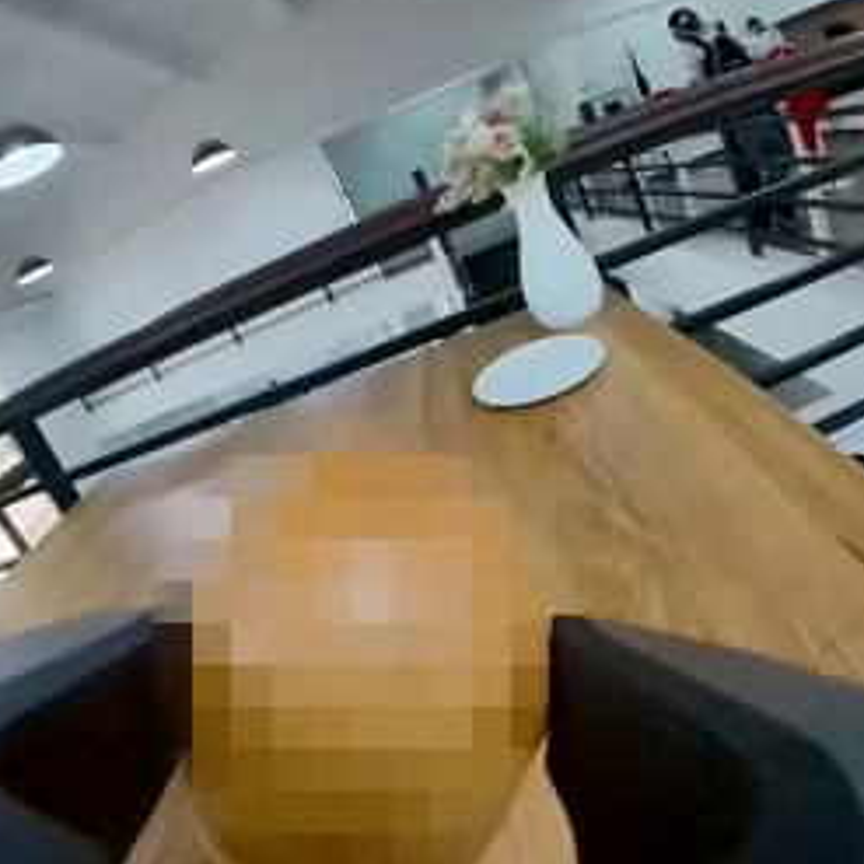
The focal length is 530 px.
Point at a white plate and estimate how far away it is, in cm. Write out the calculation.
Position in the image: (536, 372)
Edges: (472, 393), (602, 350)
Size in pixels = √((602 - 472)² + (393 - 350)²) = 137 px
True size ≈ 15.4 cm
Distance from the camera = focal length · true size / size in pixels = 530 · 15.4 / 137 = 59.6 cm
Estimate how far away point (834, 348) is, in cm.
89.1
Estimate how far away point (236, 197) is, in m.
6.833
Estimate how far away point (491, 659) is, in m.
0.076
